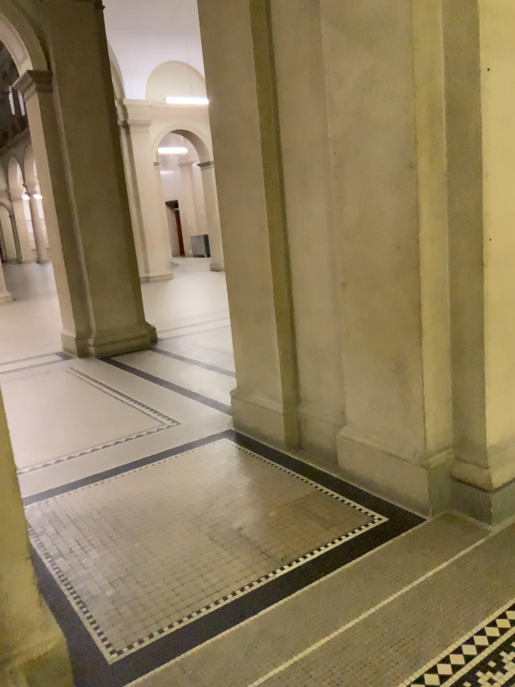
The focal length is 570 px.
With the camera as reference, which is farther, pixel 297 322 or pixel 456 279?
pixel 297 322

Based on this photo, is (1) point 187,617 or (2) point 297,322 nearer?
(1) point 187,617

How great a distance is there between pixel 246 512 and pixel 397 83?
208cm

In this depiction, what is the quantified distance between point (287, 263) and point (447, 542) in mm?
1757

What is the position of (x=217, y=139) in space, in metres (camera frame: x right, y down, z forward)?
(-0.24, -1.22, 3.55)

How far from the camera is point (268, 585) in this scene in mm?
2252

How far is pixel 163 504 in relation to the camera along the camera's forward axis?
9.79ft

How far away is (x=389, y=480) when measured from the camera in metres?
2.84

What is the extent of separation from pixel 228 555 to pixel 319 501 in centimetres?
61

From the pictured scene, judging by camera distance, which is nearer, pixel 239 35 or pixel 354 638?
pixel 354 638

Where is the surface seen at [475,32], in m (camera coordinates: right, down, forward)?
(0.90, -1.24, 2.34)

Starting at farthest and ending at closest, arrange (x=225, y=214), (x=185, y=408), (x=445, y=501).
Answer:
(x=185, y=408), (x=225, y=214), (x=445, y=501)

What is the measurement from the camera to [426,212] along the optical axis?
8.14 feet

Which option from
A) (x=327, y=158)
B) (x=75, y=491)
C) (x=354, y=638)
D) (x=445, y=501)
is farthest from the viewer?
(x=75, y=491)

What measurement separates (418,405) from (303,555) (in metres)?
0.85

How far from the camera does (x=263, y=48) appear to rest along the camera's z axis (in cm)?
318

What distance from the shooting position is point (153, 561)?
248 centimetres

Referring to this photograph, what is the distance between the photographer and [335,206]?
9.41 feet

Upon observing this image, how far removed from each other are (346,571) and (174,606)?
688 millimetres

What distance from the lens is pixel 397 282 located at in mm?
2619

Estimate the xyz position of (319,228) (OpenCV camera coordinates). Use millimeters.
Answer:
(341, -585, 3100)

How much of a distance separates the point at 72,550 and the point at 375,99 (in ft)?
8.02

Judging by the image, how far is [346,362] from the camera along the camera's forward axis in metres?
3.03
